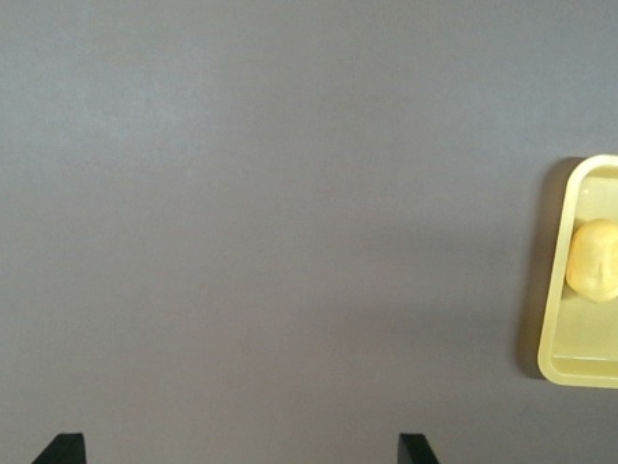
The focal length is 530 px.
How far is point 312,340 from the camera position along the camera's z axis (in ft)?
2.072

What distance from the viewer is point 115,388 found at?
63.1 cm

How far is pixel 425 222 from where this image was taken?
0.619 metres

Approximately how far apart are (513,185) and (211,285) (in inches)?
14.37

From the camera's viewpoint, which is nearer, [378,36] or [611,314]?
[378,36]

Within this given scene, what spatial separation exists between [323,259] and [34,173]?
13.68 inches

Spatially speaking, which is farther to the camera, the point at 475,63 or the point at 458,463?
the point at 458,463

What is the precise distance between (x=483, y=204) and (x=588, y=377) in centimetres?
23.8

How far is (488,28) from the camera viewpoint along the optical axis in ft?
1.955

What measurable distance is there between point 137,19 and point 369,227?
34.4 centimetres

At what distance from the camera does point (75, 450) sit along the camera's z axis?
0.137m

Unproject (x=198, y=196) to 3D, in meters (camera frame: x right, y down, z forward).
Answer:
(-0.126, -0.040, 0.605)

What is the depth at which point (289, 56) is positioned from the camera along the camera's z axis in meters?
0.591

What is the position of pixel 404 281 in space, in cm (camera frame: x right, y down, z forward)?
(11.1, 5.9, 62.7)

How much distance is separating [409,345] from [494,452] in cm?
18.0

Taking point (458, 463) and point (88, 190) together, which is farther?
point (458, 463)

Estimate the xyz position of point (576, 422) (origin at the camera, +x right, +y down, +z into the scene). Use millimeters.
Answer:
(330, 236, 657)

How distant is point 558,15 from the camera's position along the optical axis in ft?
1.959

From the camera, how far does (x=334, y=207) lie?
613 millimetres

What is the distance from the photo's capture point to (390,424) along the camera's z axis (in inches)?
25.55

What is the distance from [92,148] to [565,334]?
595mm
